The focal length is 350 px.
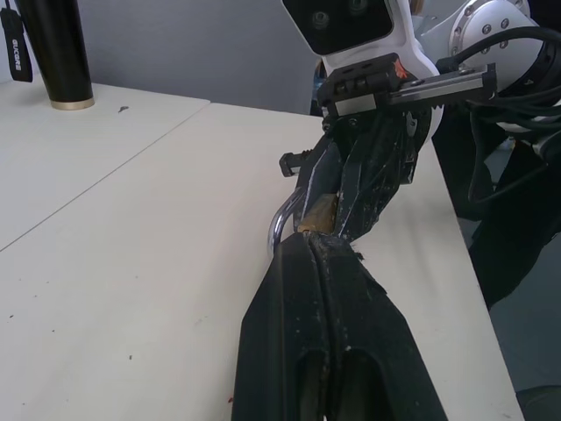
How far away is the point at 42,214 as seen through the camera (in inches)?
12.98

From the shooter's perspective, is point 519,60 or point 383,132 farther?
point 519,60

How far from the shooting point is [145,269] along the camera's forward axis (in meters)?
0.275

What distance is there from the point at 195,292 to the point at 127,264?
68 millimetres

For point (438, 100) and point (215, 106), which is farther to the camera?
point (215, 106)

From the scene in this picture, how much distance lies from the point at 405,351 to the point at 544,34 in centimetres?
24.0

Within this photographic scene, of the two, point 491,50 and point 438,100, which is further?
point 491,50

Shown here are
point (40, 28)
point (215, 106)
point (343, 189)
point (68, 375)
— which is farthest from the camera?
point (215, 106)

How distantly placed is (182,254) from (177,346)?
88 millimetres

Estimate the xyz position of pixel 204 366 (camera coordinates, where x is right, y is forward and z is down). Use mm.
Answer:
(-44, 208, 93)

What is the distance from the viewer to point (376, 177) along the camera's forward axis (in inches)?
4.98

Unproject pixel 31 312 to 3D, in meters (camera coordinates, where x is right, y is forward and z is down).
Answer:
(-0.171, 0.237, 0.069)

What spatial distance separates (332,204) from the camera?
111mm

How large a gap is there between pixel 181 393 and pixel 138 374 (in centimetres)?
2.9

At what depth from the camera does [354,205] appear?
11.0 cm

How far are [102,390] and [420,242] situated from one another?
0.901ft

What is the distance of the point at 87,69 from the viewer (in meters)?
0.559

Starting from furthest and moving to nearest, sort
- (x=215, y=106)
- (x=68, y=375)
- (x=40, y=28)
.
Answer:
(x=215, y=106)
(x=40, y=28)
(x=68, y=375)

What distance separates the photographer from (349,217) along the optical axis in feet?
0.351

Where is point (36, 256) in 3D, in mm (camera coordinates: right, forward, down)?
(-199, 282, 35)

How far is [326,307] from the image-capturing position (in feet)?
0.214

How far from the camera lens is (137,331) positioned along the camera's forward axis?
0.743 ft

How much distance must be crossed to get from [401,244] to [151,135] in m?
0.381
